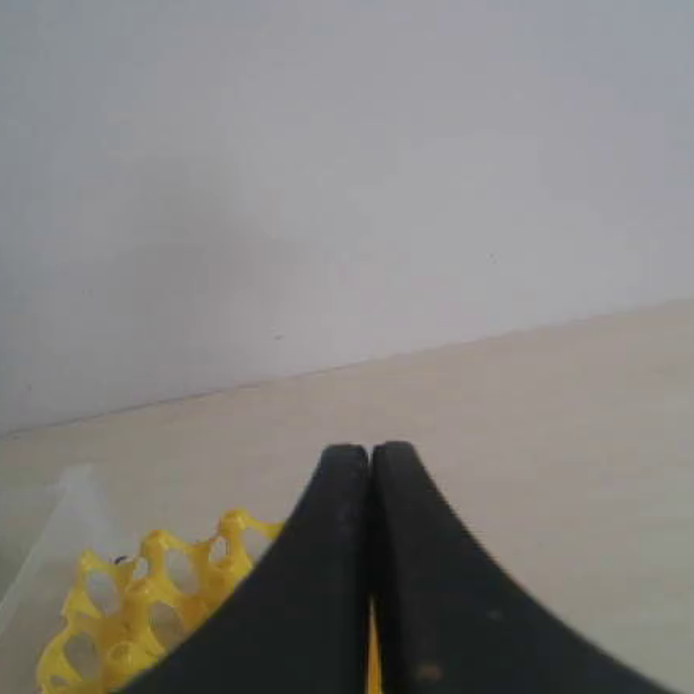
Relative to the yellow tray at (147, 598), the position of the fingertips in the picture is higher.
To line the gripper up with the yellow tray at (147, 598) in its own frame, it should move 110 mm to the left and 226 mm down.
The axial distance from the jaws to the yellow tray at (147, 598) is 230 mm.
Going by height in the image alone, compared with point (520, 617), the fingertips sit higher.
